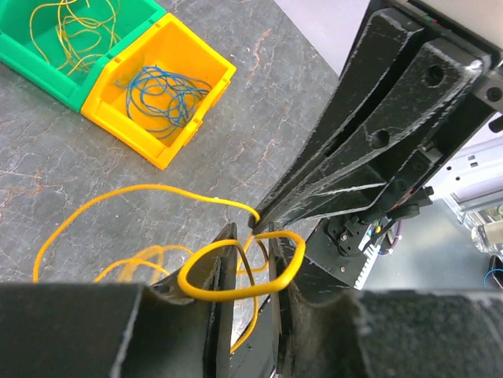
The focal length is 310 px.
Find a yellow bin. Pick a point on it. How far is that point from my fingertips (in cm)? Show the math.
Where the fingertips would meet: at (251, 230), depth ≈ 14.9 cm
Yellow bin: at (168, 46), depth ≈ 45.2 cm
Ahead = object depth - fingertip depth = 45.2 - 14.9 = 30.3 cm
Right of the fingertips ≈ -12.7 cm
Down from the fingertips ≈ -23.0 cm
Straight-line distance = √(ahead² + right² + down²) = √(30.3² + (-12.7)² + (-23.0)²) = 40.1 cm
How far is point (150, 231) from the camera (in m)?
0.39
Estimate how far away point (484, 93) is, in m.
0.13
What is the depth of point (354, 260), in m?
0.54
